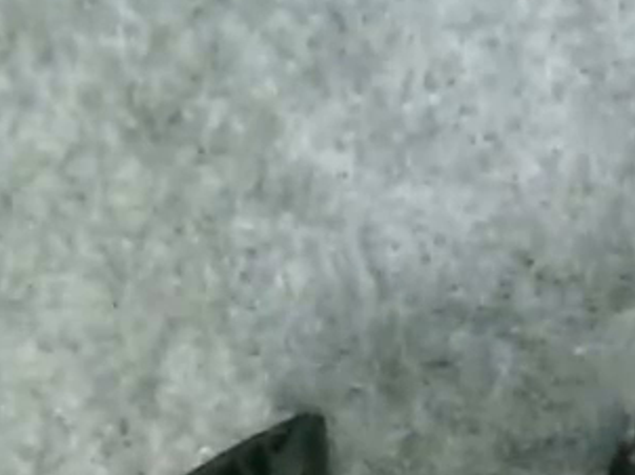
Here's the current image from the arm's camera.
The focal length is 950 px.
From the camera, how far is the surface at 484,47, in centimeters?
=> Somewhere near 11.0 centimeters.
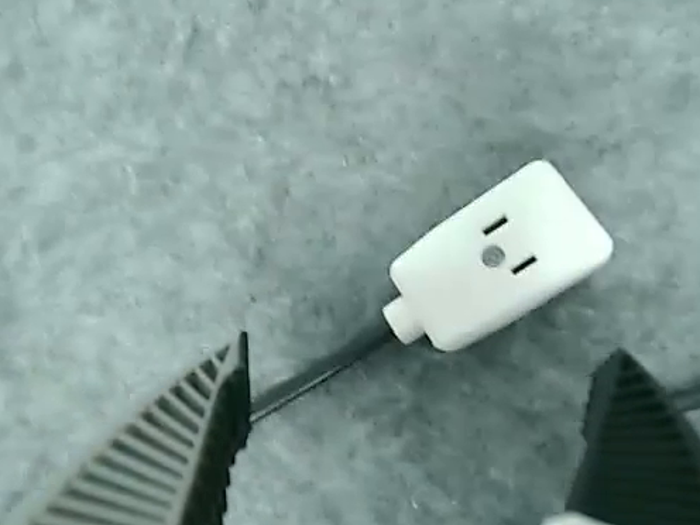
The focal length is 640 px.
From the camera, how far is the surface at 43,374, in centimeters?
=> Somewhere near 19.6 centimeters.
